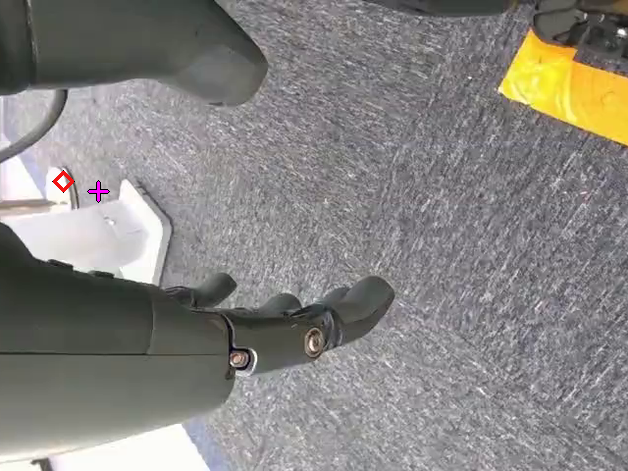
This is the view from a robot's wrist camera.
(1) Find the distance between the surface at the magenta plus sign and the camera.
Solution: 148.7 centimetres
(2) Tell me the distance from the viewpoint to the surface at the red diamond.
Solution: 173.7 centimetres
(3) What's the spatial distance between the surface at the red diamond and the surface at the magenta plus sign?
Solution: 39.4 centimetres
